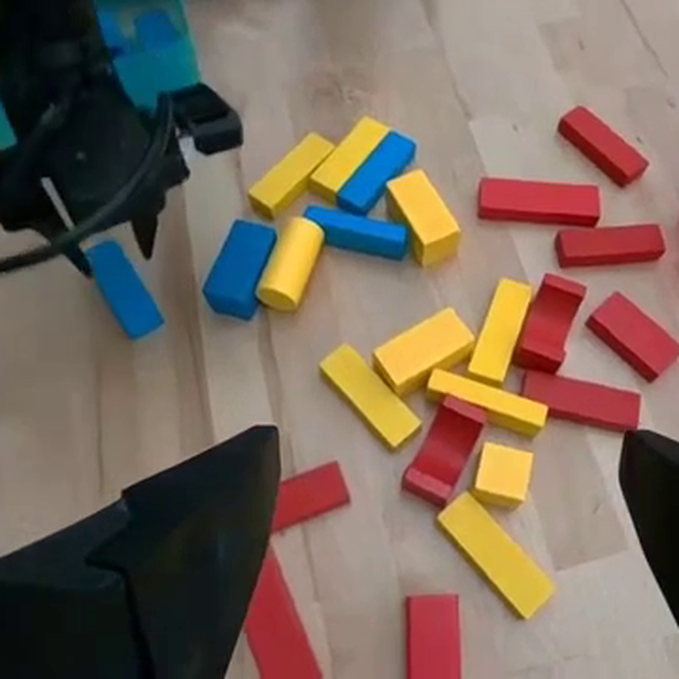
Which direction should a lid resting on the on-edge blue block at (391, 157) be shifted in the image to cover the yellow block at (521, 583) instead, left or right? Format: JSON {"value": "right"}
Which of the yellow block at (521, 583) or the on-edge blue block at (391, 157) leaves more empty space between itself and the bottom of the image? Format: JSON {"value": "the on-edge blue block"}
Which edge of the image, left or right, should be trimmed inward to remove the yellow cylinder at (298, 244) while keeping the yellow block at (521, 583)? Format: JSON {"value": "left"}
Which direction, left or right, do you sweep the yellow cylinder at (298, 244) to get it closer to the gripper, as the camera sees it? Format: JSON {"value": "right"}
